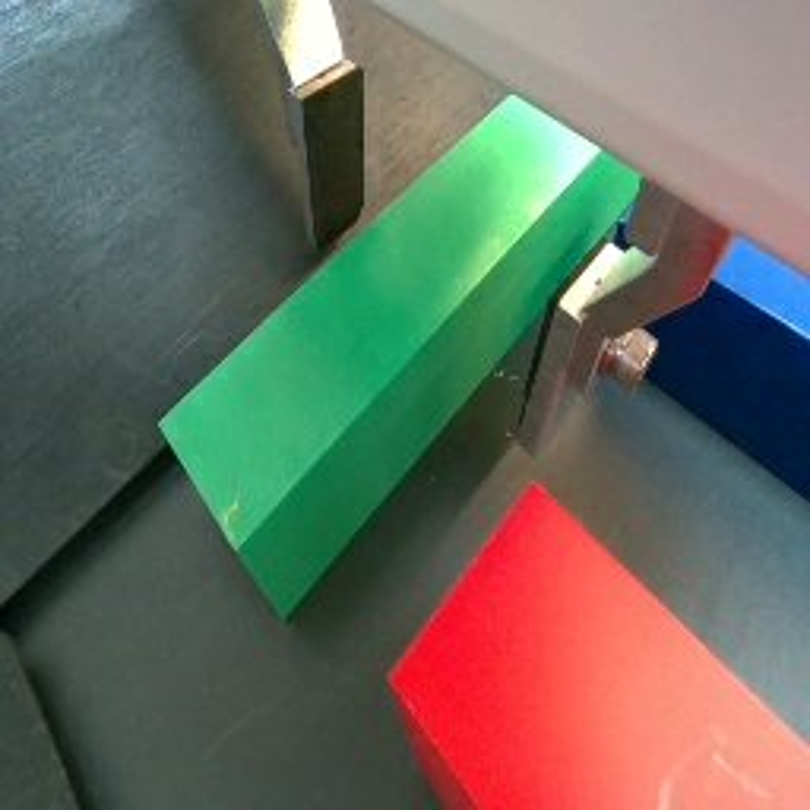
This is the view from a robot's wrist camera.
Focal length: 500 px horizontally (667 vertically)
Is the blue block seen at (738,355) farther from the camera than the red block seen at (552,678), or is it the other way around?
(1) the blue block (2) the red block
1

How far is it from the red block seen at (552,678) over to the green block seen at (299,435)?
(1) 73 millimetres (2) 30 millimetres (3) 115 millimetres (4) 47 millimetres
1

